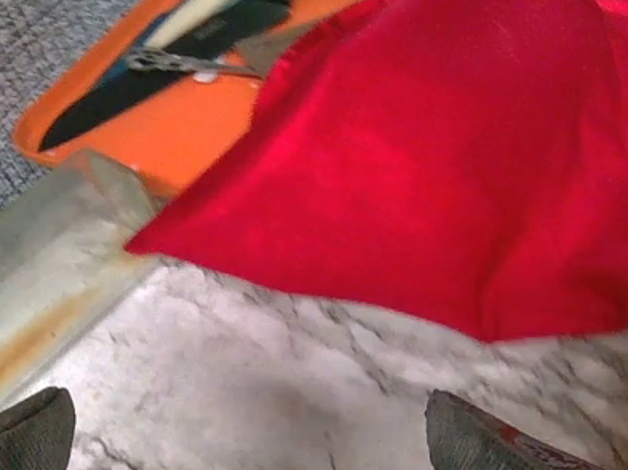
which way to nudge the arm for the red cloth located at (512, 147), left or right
Right
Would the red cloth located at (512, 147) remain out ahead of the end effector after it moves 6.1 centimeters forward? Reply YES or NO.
YES
